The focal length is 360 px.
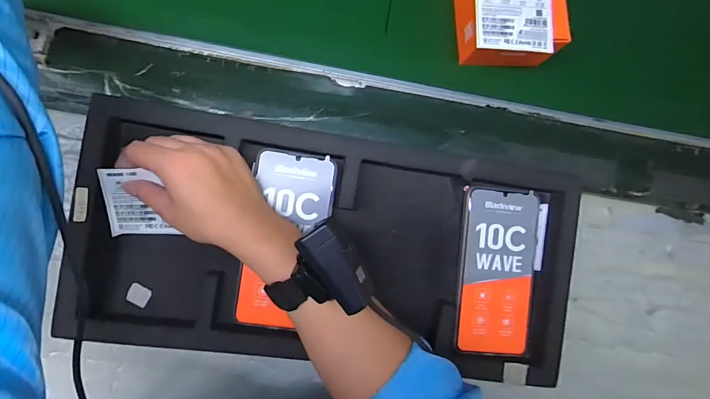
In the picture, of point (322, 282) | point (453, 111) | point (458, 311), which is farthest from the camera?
point (453, 111)

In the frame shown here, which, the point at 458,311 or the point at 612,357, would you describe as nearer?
the point at 458,311

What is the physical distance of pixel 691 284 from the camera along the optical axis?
419mm

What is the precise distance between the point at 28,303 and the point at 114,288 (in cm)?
17.6

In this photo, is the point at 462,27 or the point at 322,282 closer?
the point at 322,282

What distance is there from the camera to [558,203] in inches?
15.32

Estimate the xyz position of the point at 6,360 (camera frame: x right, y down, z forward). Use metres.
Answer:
(-0.158, 0.073, 0.159)

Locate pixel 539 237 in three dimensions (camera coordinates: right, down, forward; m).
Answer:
(0.197, 0.040, 0.396)

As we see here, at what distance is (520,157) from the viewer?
0.409 meters

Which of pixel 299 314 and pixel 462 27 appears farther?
pixel 462 27

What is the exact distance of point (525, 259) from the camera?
38.5 cm

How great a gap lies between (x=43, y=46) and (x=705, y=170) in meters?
0.747

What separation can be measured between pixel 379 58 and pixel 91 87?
357 millimetres

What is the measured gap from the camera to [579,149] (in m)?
0.430

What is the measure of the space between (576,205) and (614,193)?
80 mm

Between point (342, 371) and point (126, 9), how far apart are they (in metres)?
0.500

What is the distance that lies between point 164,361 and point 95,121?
9.31 inches

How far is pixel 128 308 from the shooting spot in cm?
34.1

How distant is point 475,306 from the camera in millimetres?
379

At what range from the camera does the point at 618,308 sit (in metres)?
0.425

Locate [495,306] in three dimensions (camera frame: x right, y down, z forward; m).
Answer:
(0.146, 0.111, 0.382)

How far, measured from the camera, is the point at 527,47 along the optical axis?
1.270 ft

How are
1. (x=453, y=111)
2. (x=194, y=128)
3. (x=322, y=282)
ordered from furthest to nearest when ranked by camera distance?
(x=453, y=111) → (x=194, y=128) → (x=322, y=282)
